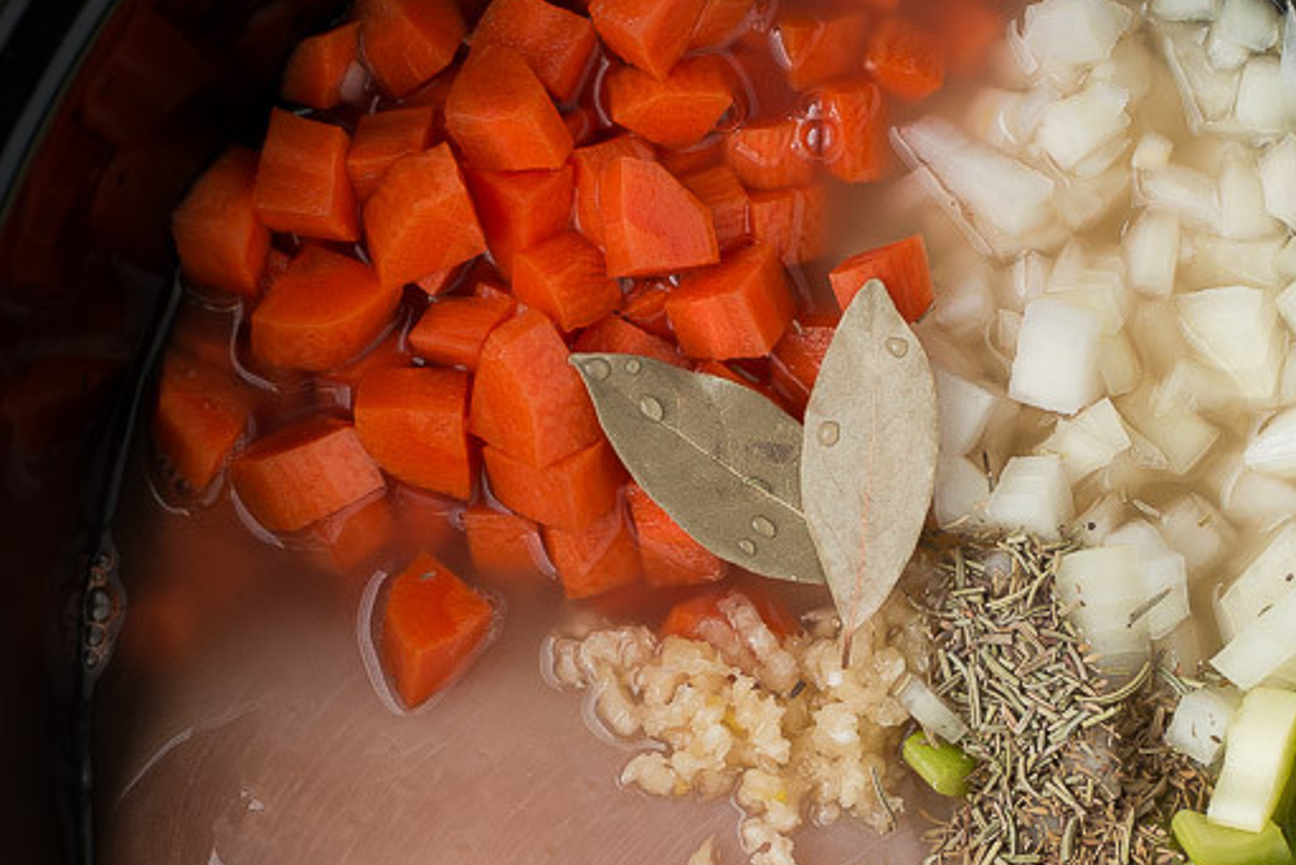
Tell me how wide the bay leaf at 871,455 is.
1.9 cm.
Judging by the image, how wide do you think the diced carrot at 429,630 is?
1.5 cm.
